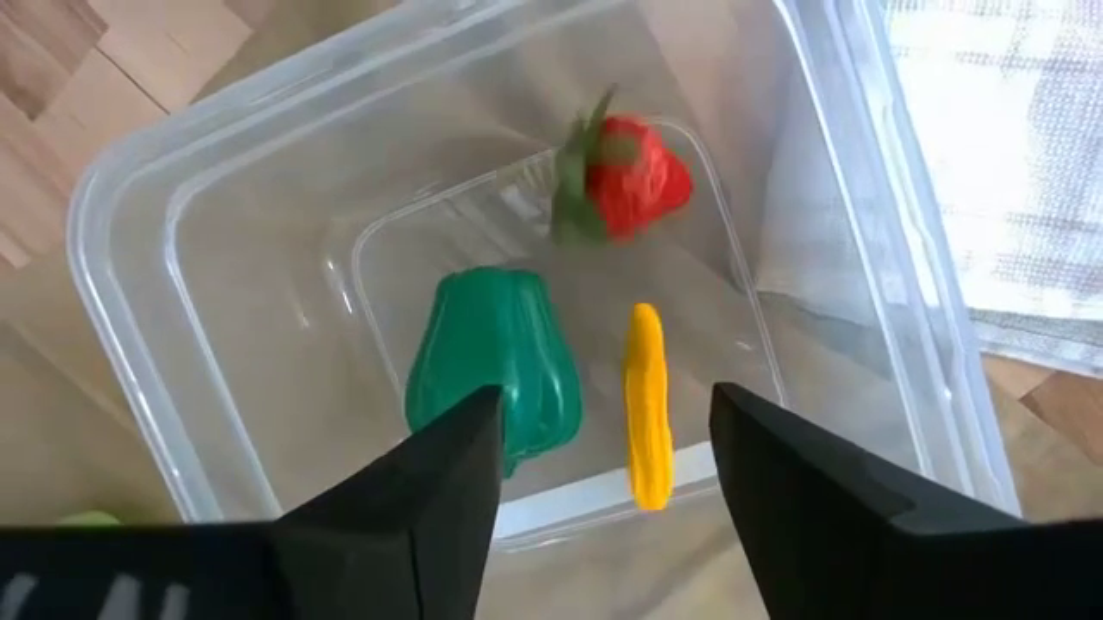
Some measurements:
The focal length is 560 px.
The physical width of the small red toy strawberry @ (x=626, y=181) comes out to 1.8 inches.
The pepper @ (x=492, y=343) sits 5.3 inches from the camera.
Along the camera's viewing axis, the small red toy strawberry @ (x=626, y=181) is 6.2 inches out.
